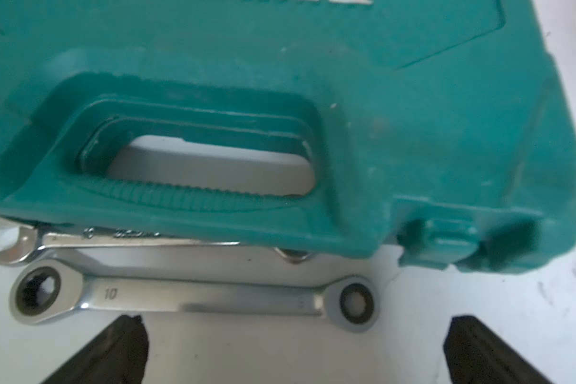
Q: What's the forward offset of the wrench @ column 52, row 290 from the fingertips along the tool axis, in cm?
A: 2.5
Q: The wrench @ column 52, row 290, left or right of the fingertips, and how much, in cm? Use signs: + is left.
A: 9.5
